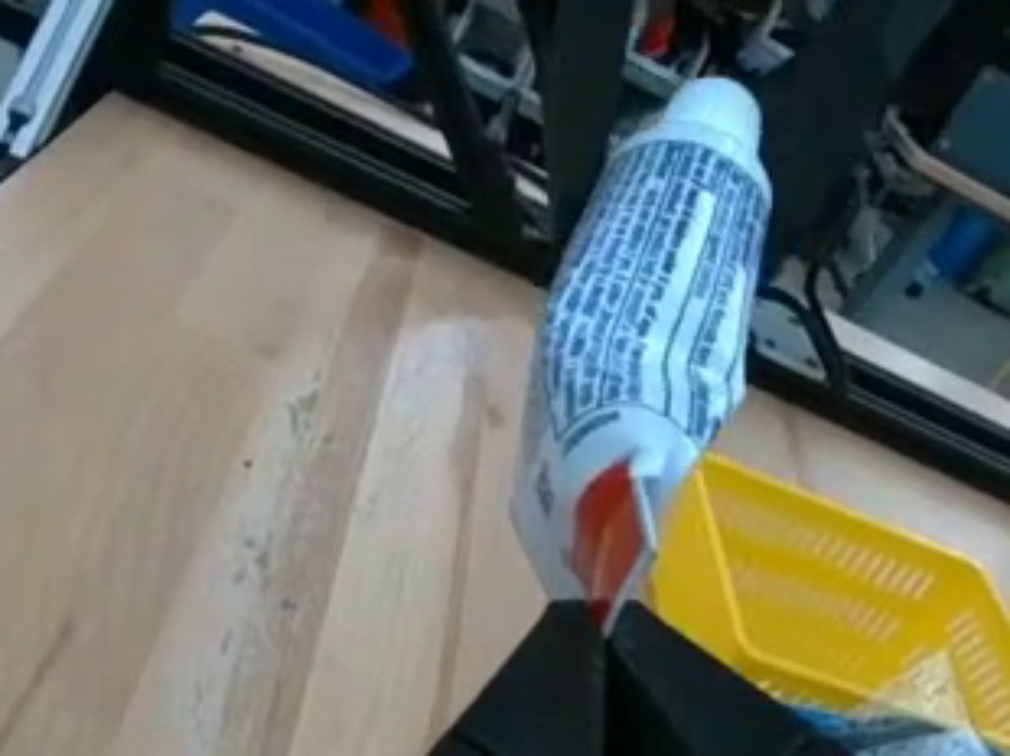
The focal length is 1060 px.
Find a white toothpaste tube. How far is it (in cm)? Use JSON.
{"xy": [646, 330], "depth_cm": 11.5}
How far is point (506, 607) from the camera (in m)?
0.390
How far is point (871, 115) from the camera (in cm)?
15.6
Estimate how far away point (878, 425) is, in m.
0.654
